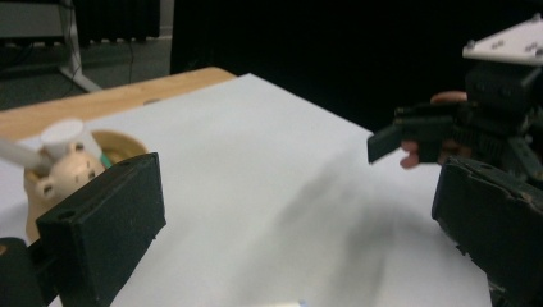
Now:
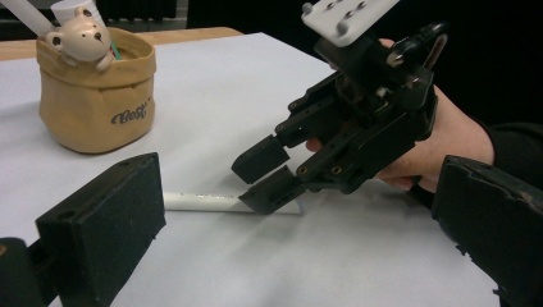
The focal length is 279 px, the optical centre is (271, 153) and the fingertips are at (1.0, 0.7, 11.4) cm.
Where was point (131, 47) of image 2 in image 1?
[122, 147]
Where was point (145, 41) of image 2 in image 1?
[135, 139]
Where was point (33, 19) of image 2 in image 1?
[23, 157]
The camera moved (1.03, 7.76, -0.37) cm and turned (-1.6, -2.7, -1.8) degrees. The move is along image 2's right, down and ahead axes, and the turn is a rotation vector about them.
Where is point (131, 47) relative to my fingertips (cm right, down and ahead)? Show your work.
Match in image 1: (122, 147)
Lens distortion: small
Without the rotation = (122, 147) rotated by (1.6, 2.7, 1.8) degrees = (139, 135)
Parallax in y = 135 - 47 = 88 px
Pixels from centre = 135 - 153 = -18 px
Depth = (focal length * move down - pixels from centre * move ahead) / parallax = (279 * 7.76 - (-18) * (-0.37)) / 88 = (2165.04 - 6.66) / 88 = 2158.38 / 88 = 24.5 cm
Right of the camera = (x - centre x) * depth / focal length = (131 - 271) * 24.5 / 279 = -12.3 cm
Down from the camera = (y - centre y) * depth / focal length = (47 - 153) * 24.5 / 279 = -9.3 cm
Offset = (right, down, depth) - fingertips = (-12.3, -9.3, 24.5) - (1.0, 0.7, 11.4) = (-13.3, -10.0, 13.1) cm
Is that point where the fingertips would close? no
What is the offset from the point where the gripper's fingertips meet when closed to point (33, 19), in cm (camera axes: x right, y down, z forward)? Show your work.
Match in image 1: (23, 157)
Lens distortion: small
Without the rotation = (23, 157) rotated by (1.6, 2.7, 1.8) degrees = (46, 142)
Parallax in y = 142 - 19 = 123 px
Pixels from centre = 142 - 153 = -11 px
Depth = (focal length * move down - pixels from centre * move ahead) / parallax = (279 * 7.76 - (-11) * (-0.37)) / 123 = (2165.04 - 4.07) / 123 = 2160.97 / 123 = 17.6 cm
Right of the camera = (x - centre x) * depth / focal length = (33 - 271) * 17.6 / 279 = -15.0 cm
Down from the camera = (y - centre y) * depth / focal length = (19 - 153) * 17.6 / 279 = -8.5 cm
Offset = (right, down, depth) - fingertips = (-15.0, -8.5, 17.6) - (1.0, 0.7, 11.4) = (-16.0, -9.2, 6.2) cm
Is that point where the fingertips would close? no
